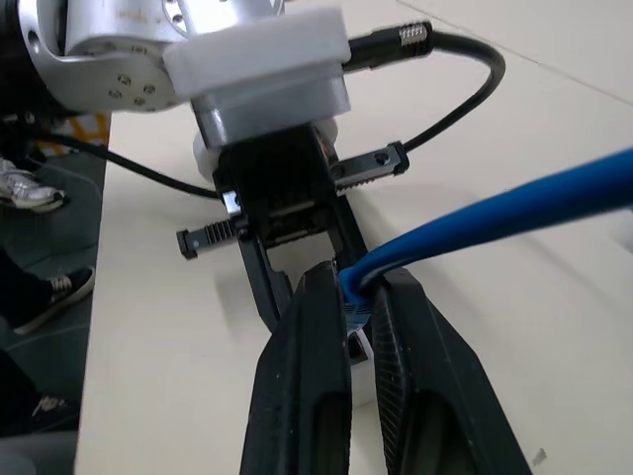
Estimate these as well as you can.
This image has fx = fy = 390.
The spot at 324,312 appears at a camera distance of 7 cm.
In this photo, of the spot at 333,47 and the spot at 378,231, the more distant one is the spot at 378,231.
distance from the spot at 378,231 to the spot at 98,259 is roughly 17 cm
